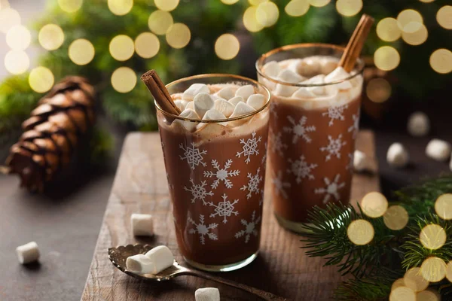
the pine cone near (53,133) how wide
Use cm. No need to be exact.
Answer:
5 cm
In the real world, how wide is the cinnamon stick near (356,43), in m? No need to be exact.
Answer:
0.01 m
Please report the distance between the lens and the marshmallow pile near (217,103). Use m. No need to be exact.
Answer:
0.63 m
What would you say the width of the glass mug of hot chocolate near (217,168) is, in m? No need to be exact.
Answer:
0.07 m
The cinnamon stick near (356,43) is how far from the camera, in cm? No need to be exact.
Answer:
70 cm
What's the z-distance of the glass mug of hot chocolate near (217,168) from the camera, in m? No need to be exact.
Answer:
0.63 m
